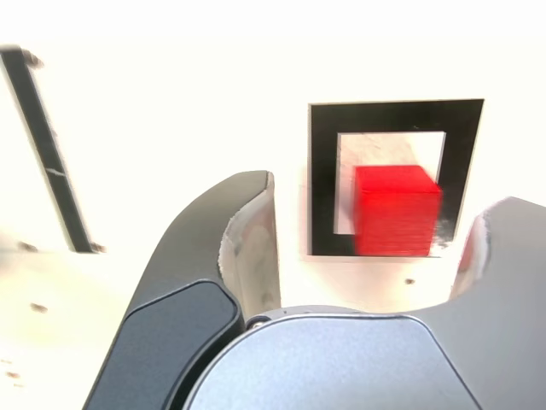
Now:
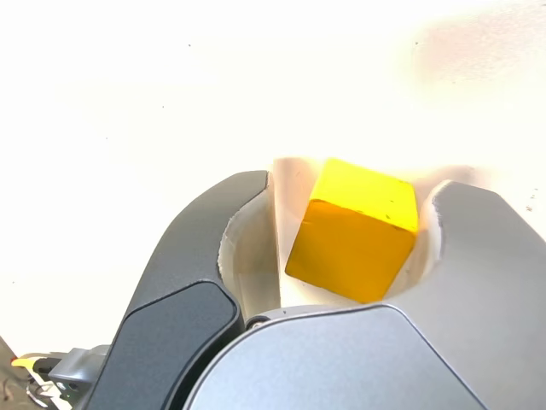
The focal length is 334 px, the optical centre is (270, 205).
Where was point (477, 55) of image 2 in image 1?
out of view
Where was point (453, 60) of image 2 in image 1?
out of view
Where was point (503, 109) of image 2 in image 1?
out of view
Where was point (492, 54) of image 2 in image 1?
out of view
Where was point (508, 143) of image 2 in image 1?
out of view
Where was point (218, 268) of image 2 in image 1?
on the gripper
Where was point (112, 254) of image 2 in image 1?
out of view
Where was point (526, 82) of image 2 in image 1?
out of view
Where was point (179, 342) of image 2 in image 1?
on the gripper
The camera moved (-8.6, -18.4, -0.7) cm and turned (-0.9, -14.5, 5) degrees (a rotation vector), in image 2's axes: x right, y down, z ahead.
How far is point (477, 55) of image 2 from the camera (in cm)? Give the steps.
Same point in image 1: out of view, so can't triangulate
Depth by eye ≈ 11.6 cm
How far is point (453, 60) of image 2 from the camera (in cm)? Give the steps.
Same point in image 1: out of view, so can't triangulate
Depth by eye ≈ 11.9 cm
